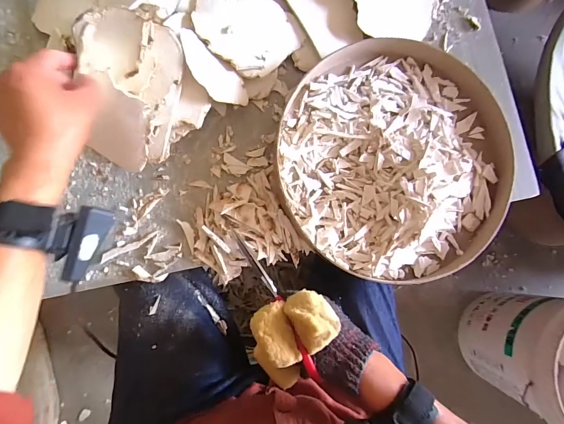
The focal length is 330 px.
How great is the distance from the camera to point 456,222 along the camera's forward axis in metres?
0.43

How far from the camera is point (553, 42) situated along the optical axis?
66.7 centimetres

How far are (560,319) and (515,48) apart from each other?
34.03 inches

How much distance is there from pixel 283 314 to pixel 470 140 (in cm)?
35.4

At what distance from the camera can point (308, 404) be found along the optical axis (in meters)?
0.36

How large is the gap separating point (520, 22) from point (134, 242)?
1.28 meters

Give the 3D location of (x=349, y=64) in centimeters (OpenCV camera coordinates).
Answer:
(9.0, -19.7, 44.4)

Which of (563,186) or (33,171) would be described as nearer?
(33,171)

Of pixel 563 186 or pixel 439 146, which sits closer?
pixel 439 146

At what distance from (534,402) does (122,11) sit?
948 millimetres

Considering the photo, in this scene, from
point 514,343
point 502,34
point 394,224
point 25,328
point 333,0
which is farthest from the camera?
point 502,34

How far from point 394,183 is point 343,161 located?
7.0 centimetres

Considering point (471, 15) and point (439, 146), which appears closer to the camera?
point (439, 146)

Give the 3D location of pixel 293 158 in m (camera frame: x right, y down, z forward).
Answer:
(0.014, -0.067, 0.421)

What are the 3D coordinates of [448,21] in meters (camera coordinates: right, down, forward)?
(0.244, -0.278, 0.485)

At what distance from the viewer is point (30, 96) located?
276 millimetres

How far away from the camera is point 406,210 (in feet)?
1.32

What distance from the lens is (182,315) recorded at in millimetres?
454

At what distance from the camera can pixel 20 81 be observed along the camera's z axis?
0.28m

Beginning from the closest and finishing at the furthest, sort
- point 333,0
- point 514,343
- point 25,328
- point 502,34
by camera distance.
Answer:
point 25,328, point 333,0, point 514,343, point 502,34

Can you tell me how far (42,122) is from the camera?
10.98 inches

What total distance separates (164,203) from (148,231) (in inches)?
1.59

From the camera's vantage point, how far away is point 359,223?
0.42m
